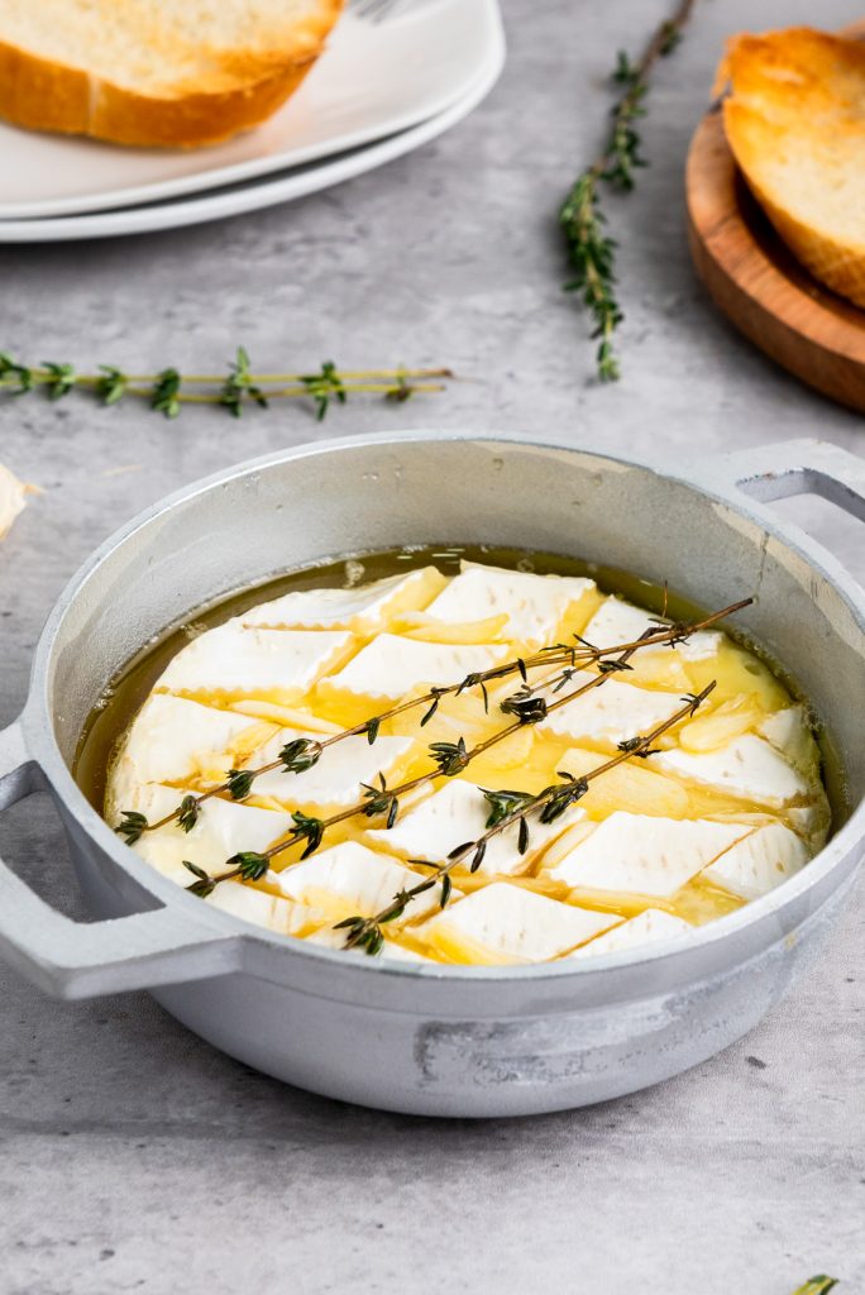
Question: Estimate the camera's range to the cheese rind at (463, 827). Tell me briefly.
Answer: From the viewpoint of this photo, the cheese rind at (463, 827) is 385 millimeters away.

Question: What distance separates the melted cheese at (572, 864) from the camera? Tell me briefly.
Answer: The camera is separated from the melted cheese at (572, 864) by 378 millimeters.

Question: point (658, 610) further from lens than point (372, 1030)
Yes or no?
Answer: yes

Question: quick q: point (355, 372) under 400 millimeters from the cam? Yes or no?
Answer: no

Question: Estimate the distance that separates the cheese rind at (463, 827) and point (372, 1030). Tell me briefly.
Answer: Taking depth into account, the cheese rind at (463, 827) and point (372, 1030) are 48 millimeters apart.

